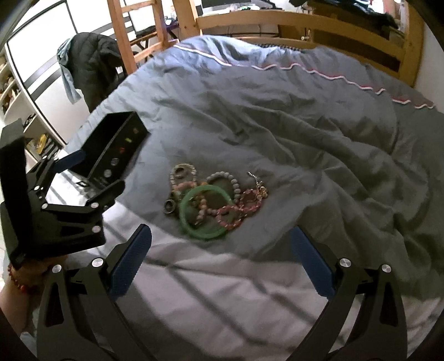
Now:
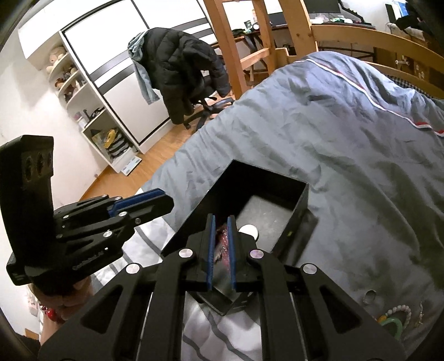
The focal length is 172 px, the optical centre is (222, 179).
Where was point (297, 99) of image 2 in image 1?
[156, 74]
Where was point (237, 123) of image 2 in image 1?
[117, 97]
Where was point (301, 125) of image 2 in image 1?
[153, 88]
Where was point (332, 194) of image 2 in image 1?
[163, 119]
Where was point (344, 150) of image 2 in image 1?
[171, 93]
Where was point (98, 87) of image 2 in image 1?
[31, 93]
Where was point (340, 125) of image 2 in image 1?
[181, 82]
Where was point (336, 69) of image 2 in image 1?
[194, 47]
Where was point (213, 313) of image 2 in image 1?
hidden
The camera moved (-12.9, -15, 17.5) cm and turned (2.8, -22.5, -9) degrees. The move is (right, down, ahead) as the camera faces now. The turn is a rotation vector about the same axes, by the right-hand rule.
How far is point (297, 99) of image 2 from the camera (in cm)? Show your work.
In image 1: (156, 74)
Lens distortion: too large to triangulate
Depth by eye ≈ 30.9 cm
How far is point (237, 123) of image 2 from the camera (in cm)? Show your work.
In image 1: (117, 97)
Lens distortion: too large to triangulate
Depth by eye ≈ 32.8 cm
